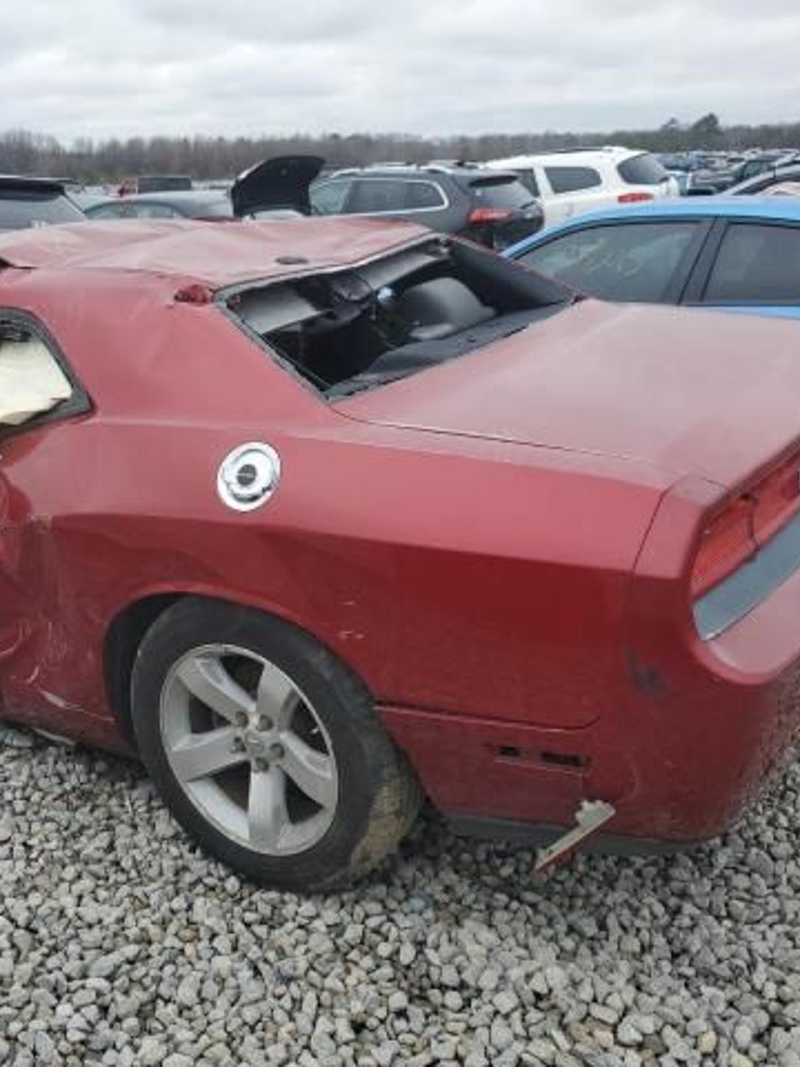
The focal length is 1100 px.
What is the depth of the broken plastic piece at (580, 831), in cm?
206.9
